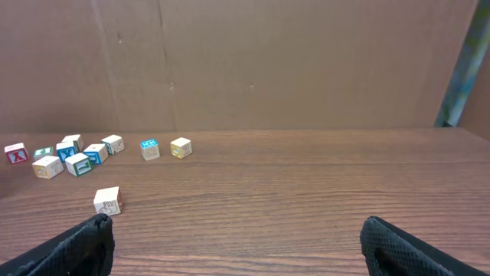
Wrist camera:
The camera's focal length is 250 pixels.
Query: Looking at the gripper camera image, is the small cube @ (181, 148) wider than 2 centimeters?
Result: yes
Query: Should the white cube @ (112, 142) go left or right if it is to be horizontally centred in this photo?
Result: right
